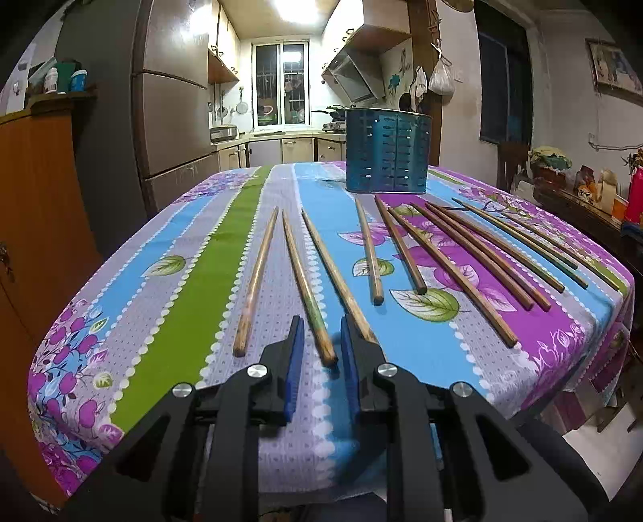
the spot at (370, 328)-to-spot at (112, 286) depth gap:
3.5cm
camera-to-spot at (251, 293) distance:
15.8cm
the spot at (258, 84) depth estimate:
265.3cm
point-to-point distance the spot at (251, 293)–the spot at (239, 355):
5.0cm
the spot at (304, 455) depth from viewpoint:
7.4cm
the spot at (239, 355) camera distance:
11.7cm
